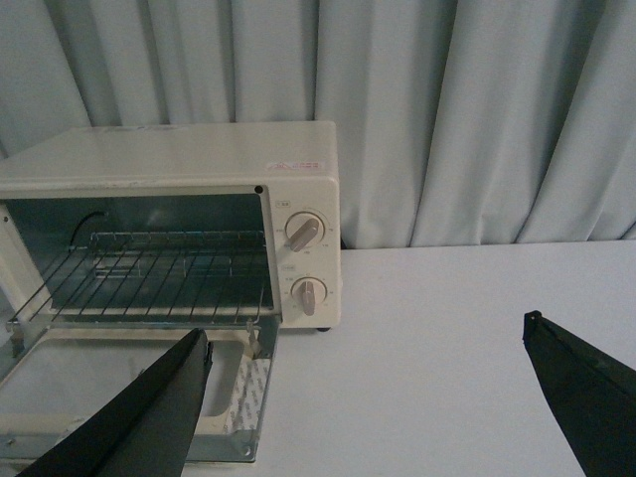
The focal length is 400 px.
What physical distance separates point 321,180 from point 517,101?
1.003 ft

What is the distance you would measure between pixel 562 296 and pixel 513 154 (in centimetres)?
19.6

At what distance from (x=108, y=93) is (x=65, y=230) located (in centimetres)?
18.2

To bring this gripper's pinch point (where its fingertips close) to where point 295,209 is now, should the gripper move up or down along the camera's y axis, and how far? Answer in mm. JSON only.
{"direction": "up", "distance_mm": 53}

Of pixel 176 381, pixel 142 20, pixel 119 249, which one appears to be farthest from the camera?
pixel 119 249

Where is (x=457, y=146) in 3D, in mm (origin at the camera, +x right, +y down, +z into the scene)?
(180, -125, 511)

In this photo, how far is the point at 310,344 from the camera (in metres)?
0.44

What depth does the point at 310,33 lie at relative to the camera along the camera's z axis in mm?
460

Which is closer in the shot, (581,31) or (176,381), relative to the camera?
(176,381)

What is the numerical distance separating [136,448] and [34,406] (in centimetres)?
39.8

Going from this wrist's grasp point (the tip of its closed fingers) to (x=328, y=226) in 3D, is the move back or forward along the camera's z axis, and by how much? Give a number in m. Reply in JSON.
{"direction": "forward", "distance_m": 0.262}

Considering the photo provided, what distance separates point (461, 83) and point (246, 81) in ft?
0.84

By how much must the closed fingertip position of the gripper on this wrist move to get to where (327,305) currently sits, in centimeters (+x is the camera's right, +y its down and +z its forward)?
(0.1, 4.1, 30.1)

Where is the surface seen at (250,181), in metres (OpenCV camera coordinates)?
(-0.059, -0.054, 0.348)

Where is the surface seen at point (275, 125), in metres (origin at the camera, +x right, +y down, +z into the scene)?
(-0.053, -0.147, 0.495)

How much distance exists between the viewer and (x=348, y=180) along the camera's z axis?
0.55m

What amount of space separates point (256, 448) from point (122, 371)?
172 mm

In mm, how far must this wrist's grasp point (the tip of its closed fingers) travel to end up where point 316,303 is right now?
303

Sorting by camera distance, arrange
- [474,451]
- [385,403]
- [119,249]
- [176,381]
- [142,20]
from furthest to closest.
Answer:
1. [119,249]
2. [142,20]
3. [385,403]
4. [474,451]
5. [176,381]

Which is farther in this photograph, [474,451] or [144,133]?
[144,133]

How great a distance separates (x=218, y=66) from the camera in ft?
1.57

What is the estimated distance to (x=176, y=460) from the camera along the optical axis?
0.08 metres

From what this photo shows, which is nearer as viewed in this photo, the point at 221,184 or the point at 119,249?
the point at 221,184

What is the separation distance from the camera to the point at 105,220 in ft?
1.69

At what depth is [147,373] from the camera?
8.1cm

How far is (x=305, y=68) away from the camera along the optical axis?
18.90 inches

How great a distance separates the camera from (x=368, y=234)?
1.965 ft
